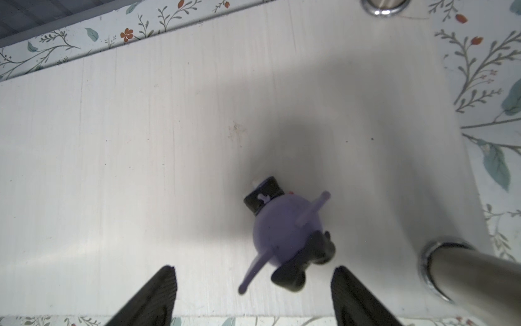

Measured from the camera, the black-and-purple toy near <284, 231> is 10 centimeters away.
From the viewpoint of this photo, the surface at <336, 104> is 13 centimeters away.
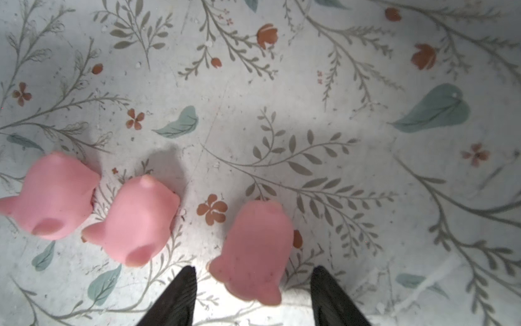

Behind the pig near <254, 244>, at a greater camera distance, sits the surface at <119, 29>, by 3 centimeters.
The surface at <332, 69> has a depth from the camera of 11 centimeters.
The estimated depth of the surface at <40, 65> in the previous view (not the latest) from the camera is 28 centimeters.
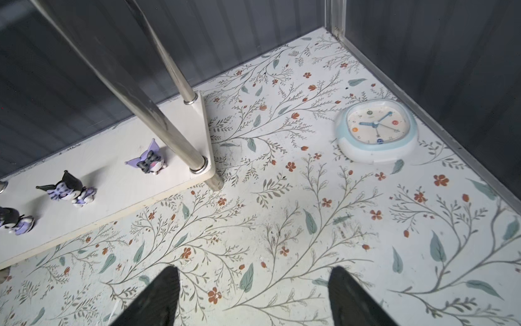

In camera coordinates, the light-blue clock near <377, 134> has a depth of 30 centimeters.
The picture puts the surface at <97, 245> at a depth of 38 centimeters.
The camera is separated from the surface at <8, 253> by 34 centimeters.
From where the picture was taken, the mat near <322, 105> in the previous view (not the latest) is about 11 centimeters away.
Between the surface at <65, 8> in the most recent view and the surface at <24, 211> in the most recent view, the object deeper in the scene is the surface at <24, 211> in the most recent view.
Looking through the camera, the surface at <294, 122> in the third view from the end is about 14 centimeters away.
